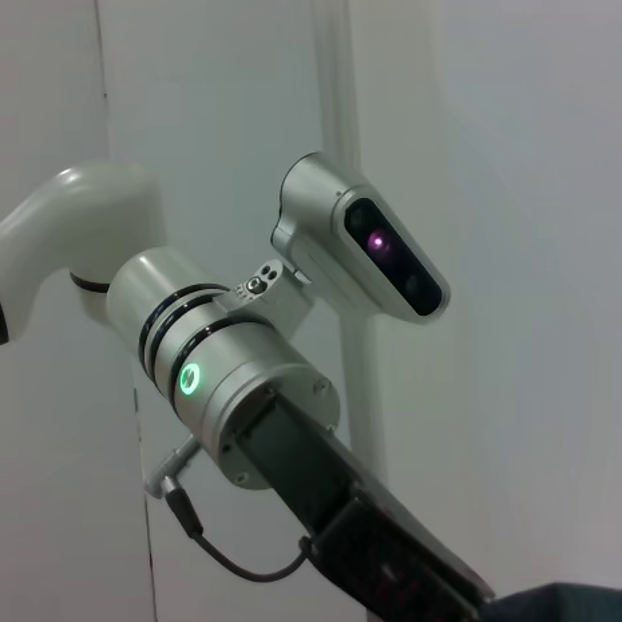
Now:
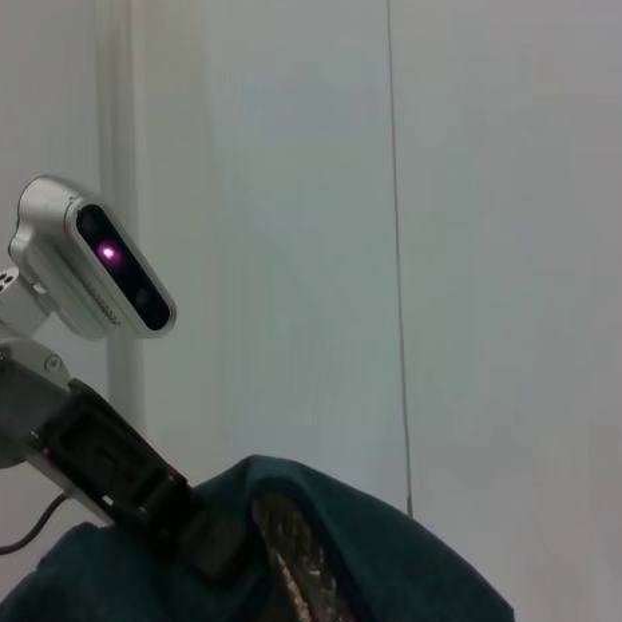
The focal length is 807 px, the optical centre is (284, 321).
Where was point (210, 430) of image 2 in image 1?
[459, 424]
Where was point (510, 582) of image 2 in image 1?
out of view
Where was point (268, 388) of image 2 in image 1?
[524, 383]
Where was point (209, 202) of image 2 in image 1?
[447, 186]
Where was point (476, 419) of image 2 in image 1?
out of view
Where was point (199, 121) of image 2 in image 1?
[433, 100]
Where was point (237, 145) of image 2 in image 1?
[477, 123]
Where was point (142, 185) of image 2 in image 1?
[373, 171]
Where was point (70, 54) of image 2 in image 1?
[295, 46]
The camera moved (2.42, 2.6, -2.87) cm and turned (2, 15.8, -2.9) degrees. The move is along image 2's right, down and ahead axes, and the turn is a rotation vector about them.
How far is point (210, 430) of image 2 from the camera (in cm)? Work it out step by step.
In image 1: (459, 424)
Lens distortion: small
With the camera's turn undone = (459, 424) rotated by (-2, -15.8, 2.9) degrees = (228, 454)
Shift in y = 454 − 430 = 24 px
Pixels from centre = 454 − 321 = 133 px
Depth = (focal length × move down − pixels from centre × move ahead) / shift = (807 × 2.6 − 133 × (-2.87)) / 24 = (2098.2 − (-381.71)) / 24 = 2479.91 / 24 = 103.3 cm
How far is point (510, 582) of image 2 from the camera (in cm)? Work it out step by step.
In image 1: out of view, so can't triangulate
Depth ≈ 57.1 cm
